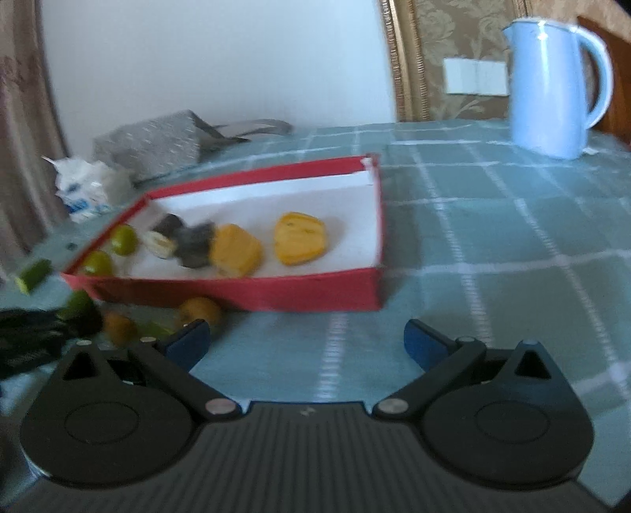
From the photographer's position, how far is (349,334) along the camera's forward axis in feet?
0.540

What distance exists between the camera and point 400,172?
1.116 ft

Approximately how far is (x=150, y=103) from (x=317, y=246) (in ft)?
2.862

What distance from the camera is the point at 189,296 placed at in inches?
7.54

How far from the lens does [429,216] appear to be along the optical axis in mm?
250

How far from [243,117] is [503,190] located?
705 millimetres

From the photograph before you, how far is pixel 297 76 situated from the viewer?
0.675 meters

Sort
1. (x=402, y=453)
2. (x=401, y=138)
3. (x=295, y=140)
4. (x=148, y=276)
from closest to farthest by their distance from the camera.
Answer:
1. (x=402, y=453)
2. (x=148, y=276)
3. (x=401, y=138)
4. (x=295, y=140)

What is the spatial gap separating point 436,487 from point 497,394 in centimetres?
3.2

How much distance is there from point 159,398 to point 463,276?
19.1cm

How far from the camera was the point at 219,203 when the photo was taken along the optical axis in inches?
13.82

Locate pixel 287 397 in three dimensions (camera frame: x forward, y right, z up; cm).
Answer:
(13.6, -1.1, -7.4)

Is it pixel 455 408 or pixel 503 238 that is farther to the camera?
pixel 503 238

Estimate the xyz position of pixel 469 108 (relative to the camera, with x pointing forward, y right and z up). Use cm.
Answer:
(57.4, 38.9, 34.6)

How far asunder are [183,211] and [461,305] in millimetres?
334

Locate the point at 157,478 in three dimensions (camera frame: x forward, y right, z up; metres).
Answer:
(0.033, -0.025, -0.037)

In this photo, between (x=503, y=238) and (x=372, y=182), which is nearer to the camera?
(x=503, y=238)

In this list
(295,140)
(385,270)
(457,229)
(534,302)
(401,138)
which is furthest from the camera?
(295,140)

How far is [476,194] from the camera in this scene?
0.268 m

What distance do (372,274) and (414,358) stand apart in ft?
0.178

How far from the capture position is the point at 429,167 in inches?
13.37

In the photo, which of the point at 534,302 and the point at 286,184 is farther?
the point at 286,184

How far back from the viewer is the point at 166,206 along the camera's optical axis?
1.216 feet
